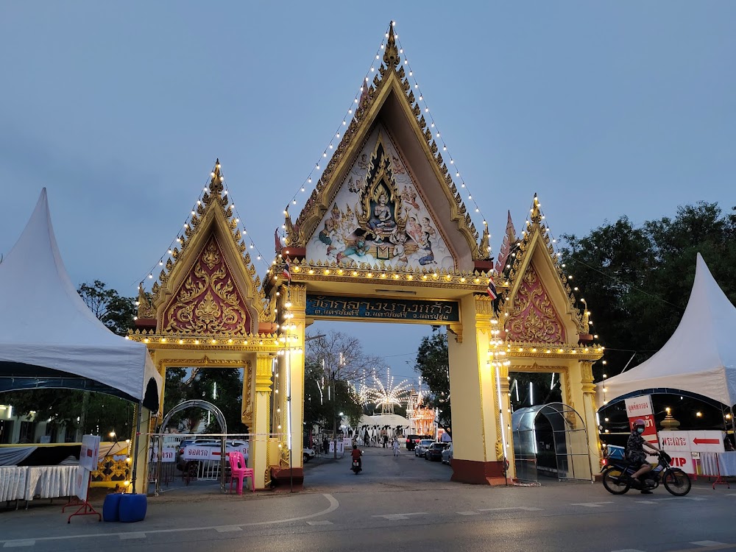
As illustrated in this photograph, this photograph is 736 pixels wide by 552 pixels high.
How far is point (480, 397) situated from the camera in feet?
50.9

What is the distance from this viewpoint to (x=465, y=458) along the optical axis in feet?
52.5

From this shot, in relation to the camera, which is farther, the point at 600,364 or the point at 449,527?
the point at 600,364

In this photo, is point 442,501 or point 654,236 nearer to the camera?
point 442,501

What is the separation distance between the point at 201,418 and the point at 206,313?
922 inches

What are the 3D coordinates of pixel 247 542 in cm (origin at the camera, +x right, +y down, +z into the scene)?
(-143, 317, 696)

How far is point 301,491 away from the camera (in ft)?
44.4

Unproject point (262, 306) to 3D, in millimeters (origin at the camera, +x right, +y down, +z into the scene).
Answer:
(-2716, 785, 15062)

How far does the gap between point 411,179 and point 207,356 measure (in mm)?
7503

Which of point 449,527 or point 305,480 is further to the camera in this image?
point 305,480

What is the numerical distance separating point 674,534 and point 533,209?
12073 mm

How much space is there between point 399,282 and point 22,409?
633 inches

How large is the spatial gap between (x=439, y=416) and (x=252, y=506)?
27.7 meters

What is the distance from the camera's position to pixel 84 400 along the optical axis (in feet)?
56.1

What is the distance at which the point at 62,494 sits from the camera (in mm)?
11188

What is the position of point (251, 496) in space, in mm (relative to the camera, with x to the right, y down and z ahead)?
(-2522, 4766, 12664)

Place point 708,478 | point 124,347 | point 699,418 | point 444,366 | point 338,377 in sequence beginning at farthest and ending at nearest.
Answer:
point 338,377
point 444,366
point 699,418
point 708,478
point 124,347

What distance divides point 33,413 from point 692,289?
26.7 m

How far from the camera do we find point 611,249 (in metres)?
25.3

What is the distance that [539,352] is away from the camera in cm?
1698

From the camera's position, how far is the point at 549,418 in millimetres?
18172

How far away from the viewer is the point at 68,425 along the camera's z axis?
22562 mm

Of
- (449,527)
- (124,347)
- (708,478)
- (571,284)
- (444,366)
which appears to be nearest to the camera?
(449,527)
